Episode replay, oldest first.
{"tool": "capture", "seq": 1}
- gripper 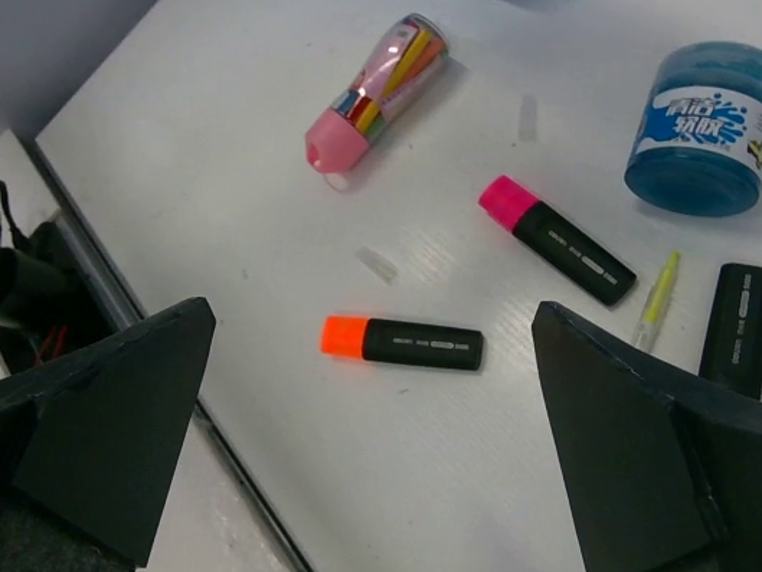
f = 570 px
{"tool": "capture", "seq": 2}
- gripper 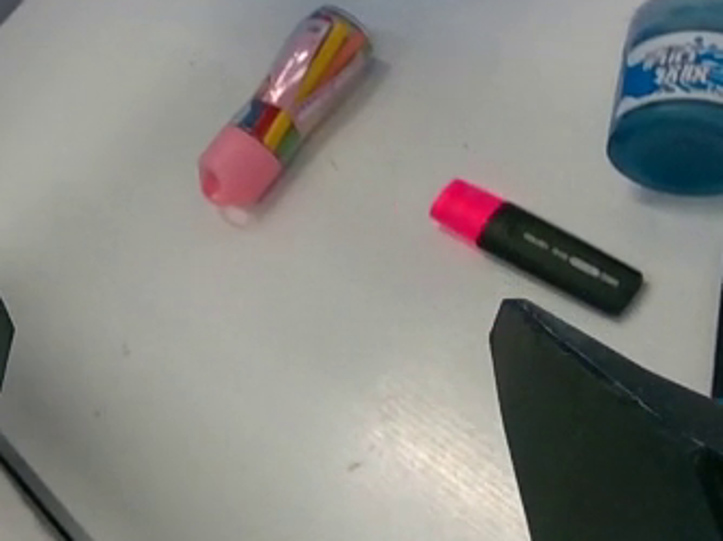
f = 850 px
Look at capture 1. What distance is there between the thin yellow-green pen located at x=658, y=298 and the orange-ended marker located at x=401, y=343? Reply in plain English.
Approximately 14.8 centimeters.
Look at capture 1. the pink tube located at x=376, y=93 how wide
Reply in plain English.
About 4.1 centimeters, judging by the image.
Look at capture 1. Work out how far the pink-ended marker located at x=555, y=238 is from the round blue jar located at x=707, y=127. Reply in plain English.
Straight line: 9.9 centimeters.
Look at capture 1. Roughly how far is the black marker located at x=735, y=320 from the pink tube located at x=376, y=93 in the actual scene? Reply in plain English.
I get 26.5 centimeters.
